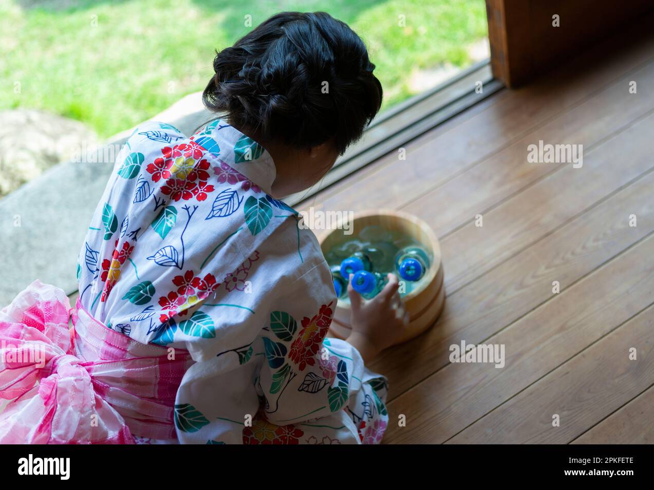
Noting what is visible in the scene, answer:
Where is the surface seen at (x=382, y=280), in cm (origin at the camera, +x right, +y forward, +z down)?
(12, 145, 8)

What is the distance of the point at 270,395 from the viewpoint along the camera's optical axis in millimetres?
992

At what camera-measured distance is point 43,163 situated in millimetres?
2047

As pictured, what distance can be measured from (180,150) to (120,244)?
17cm

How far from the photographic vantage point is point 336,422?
3.58ft

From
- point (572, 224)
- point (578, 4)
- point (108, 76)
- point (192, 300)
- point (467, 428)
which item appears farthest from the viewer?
point (108, 76)

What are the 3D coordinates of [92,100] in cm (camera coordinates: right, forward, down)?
(-82, 227, -50)

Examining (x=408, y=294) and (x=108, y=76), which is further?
(x=108, y=76)

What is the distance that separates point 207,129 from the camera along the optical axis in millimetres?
989

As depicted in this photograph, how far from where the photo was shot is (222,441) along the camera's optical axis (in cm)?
97

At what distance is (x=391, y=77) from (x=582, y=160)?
75 cm

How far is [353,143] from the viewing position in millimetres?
1024

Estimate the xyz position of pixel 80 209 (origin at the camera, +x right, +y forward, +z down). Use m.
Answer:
(-0.69, 1.82, -0.10)

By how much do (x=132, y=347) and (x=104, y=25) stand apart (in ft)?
6.28

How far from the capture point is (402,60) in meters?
2.24

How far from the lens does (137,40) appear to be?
243 cm

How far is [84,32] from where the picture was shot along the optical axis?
8.13 ft

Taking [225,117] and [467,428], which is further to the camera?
[467,428]

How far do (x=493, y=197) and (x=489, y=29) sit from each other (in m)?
0.55

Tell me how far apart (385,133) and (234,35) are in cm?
81

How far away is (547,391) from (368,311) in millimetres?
400

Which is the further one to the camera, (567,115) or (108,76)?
(108,76)

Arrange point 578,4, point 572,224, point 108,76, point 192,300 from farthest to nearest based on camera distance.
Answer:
point 108,76 → point 578,4 → point 572,224 → point 192,300
